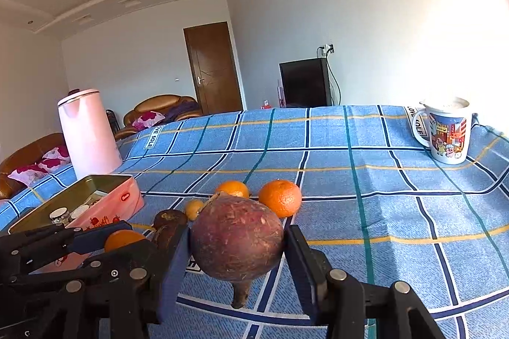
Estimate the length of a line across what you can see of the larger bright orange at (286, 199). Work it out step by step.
Physical span ≈ 4.3 cm
Opposite edges: (266, 184), (298, 209)
Span in pixels = sqrt((298 - 266)^2 + (209 - 184)^2) = 41 px
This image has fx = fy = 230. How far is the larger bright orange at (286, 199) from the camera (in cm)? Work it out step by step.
Distance = focal length * physical span / span in pixels = 230 * 4.3 / 41 = 24.1 cm
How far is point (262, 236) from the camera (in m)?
0.097
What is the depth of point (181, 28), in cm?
372.7
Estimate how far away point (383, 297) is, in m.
0.061
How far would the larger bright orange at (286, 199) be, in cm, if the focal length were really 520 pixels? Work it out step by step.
Distance = focal length * physical span / span in pixels = 520 * 4.3 / 41 = 54.5 cm
